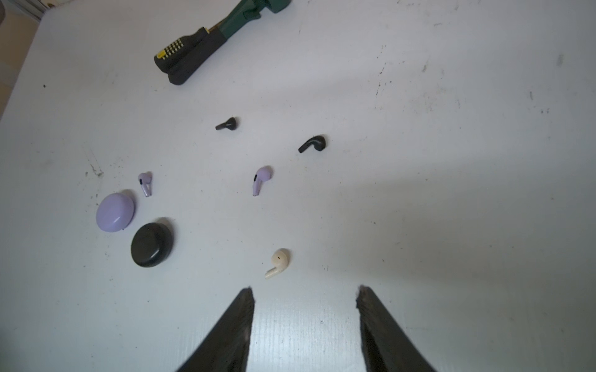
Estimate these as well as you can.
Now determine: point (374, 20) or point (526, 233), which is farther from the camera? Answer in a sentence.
In terms of distance to the camera, between point (374, 20) and point (526, 233) the larger belongs to point (374, 20).
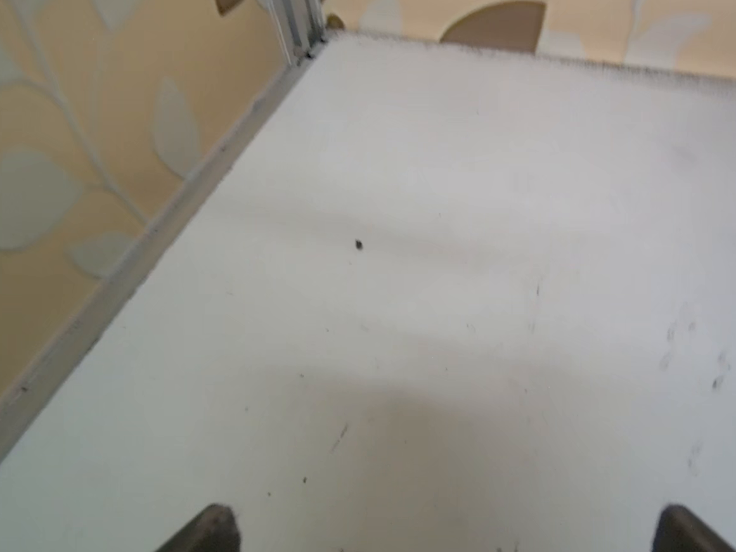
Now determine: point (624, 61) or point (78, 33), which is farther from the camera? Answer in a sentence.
In terms of distance to the camera, between point (624, 61) and point (78, 33) the larger belongs to point (624, 61).
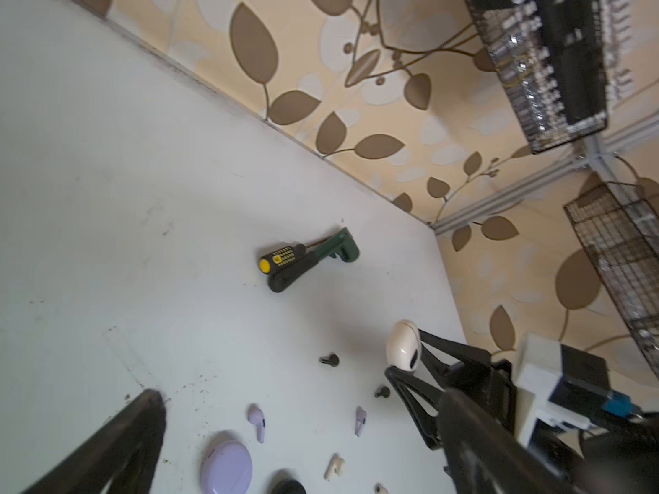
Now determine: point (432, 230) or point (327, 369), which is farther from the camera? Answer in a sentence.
In terms of distance to the camera, between point (432, 230) and point (327, 369) the larger belongs to point (432, 230).
